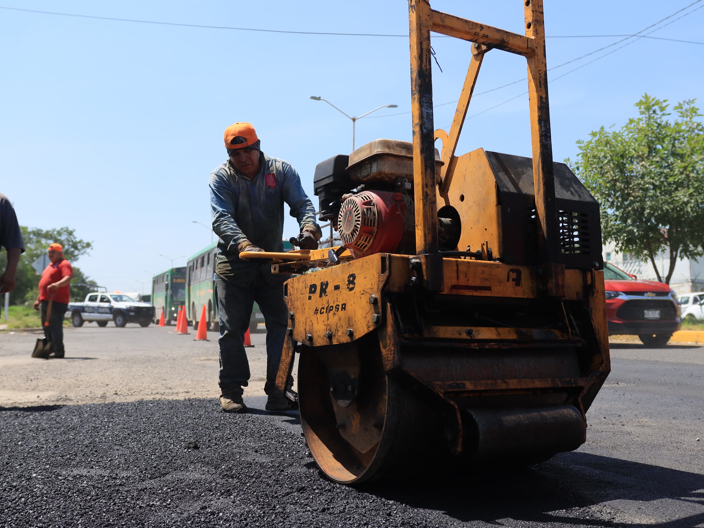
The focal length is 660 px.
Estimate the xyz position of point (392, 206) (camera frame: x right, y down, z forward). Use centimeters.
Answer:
(19, -26, 303)

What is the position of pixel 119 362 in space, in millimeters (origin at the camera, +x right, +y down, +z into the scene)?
(-3360, 1417, 9625)

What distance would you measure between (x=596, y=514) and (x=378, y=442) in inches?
34.6

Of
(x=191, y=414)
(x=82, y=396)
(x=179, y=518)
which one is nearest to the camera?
(x=179, y=518)

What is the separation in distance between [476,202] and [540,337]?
0.66 m

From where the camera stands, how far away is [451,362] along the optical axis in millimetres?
2592

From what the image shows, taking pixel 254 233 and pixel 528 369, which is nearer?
pixel 528 369

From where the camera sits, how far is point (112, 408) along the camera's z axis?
4822 millimetres

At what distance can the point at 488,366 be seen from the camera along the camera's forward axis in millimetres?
2683

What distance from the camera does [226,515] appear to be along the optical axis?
2422 millimetres

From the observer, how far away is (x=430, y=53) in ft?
9.16

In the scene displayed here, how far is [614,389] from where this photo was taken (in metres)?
6.12

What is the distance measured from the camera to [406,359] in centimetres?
247

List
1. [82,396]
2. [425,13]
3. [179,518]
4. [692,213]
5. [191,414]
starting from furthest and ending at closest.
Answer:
1. [692,213]
2. [82,396]
3. [191,414]
4. [425,13]
5. [179,518]

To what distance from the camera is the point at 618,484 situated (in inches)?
112

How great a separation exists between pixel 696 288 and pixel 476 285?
1882 inches

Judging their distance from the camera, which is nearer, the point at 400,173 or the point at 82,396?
the point at 400,173

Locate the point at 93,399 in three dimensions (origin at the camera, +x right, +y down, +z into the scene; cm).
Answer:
(-220, 115, 566)

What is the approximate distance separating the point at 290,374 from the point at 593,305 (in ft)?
4.98

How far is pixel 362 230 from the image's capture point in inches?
118

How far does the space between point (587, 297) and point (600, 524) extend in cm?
103

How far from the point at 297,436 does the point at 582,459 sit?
1.55 m

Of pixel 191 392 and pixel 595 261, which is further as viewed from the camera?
pixel 191 392
